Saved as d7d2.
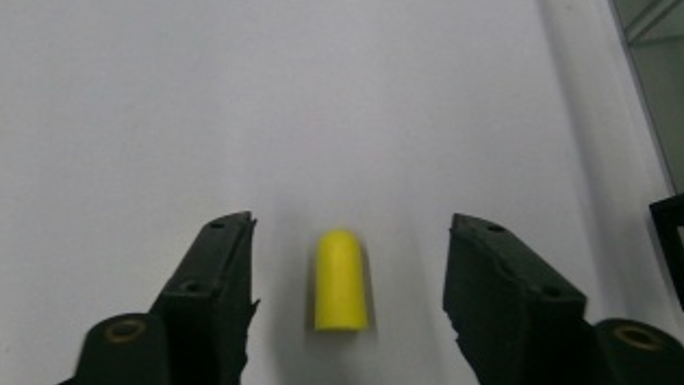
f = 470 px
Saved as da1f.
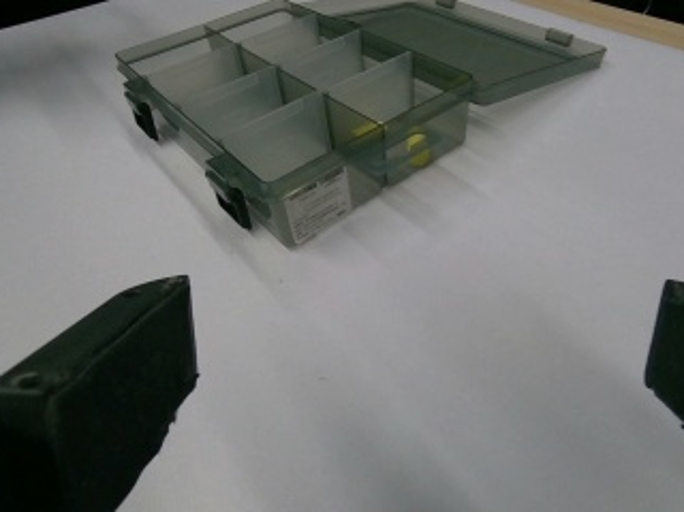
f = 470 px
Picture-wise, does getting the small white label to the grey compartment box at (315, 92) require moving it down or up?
up
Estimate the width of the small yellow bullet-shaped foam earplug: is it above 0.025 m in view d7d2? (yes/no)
no
